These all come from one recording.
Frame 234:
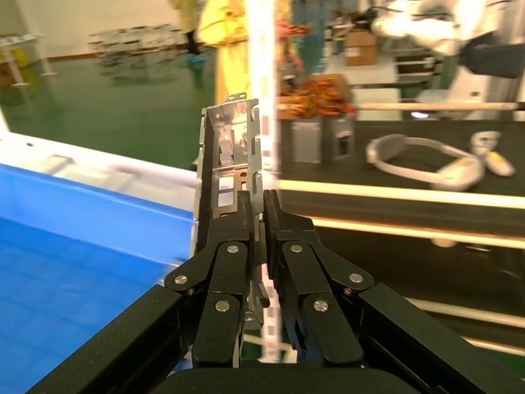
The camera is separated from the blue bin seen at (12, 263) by 0.347m.
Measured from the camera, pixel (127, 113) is 3.996m away.
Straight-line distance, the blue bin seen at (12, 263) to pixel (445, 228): 0.941m.
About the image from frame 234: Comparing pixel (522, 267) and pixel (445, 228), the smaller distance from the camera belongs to pixel (445, 228).
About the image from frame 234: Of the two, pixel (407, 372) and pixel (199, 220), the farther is pixel (199, 220).
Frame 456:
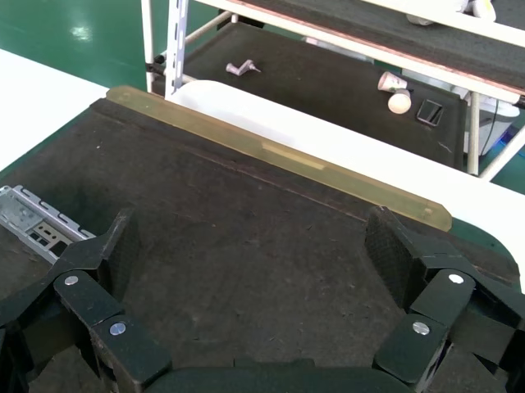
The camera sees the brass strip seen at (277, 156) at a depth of 0.433m.
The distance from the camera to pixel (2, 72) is 0.642m.
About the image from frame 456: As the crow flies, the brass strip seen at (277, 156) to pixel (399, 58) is 0.604m.
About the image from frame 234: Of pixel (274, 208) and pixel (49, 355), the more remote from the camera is pixel (49, 355).
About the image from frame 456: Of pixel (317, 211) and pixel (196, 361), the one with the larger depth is pixel (317, 211).
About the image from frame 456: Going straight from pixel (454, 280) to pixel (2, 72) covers 0.814m.
